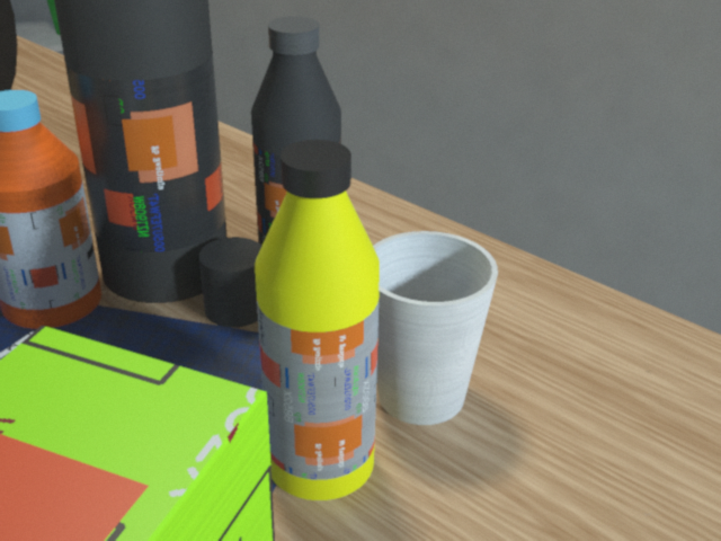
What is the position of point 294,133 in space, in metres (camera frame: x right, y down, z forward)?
(-0.039, -0.081, 0.538)

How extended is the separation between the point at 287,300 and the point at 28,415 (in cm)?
17.5

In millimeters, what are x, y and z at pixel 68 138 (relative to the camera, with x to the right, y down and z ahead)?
(-260, -118, 807)

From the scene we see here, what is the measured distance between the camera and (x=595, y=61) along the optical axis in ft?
2.444

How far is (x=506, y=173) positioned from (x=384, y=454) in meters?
0.432

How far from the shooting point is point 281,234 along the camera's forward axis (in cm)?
39.2

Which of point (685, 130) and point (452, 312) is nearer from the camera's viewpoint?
point (452, 312)

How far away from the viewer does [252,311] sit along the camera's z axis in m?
0.577

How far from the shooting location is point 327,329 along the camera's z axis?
400 mm

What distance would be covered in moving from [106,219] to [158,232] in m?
0.035

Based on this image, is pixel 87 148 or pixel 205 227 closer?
pixel 87 148

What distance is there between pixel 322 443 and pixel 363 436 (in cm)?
2.3

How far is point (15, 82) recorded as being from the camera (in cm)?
91.2

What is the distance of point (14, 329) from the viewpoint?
574 mm

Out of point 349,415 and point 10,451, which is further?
point 349,415

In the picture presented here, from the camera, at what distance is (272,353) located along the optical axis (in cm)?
41.8

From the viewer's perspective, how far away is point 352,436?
0.442m
